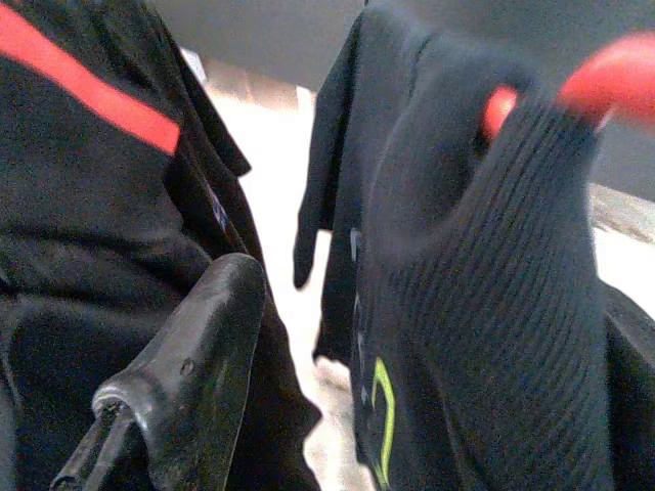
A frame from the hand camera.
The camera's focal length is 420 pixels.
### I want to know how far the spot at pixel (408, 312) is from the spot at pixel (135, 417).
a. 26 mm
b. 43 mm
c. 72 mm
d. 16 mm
b

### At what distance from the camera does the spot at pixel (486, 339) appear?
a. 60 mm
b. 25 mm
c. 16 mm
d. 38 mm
a

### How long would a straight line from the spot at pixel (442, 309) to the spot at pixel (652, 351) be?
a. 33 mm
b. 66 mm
a

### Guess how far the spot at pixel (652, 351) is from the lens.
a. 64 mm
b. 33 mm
a

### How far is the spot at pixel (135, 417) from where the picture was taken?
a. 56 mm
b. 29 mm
a

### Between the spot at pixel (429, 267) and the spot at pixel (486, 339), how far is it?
13 mm.

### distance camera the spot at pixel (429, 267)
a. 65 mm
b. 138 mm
a

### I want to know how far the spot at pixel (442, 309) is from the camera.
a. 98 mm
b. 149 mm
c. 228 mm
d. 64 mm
d

